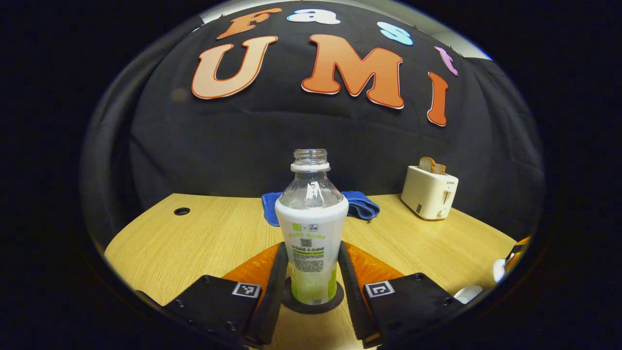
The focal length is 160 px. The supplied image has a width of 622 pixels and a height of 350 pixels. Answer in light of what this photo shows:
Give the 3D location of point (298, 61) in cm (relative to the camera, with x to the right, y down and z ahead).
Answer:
(-3.3, -36.7, 31.7)

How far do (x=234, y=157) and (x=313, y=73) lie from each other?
0.347 m

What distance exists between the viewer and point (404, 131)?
0.443m

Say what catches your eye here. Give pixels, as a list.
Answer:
- uncapped water bottle (312, 228)
- dark coaster (335, 302)

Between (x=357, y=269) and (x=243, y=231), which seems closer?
(x=357, y=269)

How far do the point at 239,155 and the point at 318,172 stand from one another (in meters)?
0.367

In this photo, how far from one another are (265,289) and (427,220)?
1.616 feet

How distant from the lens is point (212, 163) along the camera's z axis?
1.291 ft

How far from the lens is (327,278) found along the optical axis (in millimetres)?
116

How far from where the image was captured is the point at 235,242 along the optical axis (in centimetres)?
24.6

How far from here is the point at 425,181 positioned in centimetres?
38.0

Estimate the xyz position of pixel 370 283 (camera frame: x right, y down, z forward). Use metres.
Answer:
(0.035, 0.069, 0.065)

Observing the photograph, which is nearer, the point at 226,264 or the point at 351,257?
the point at 351,257

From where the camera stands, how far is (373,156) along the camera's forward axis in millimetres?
472

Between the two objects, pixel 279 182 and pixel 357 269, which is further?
pixel 279 182

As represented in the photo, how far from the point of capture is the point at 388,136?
44.9 centimetres

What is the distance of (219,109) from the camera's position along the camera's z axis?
336 mm

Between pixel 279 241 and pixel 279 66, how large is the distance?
1.599ft
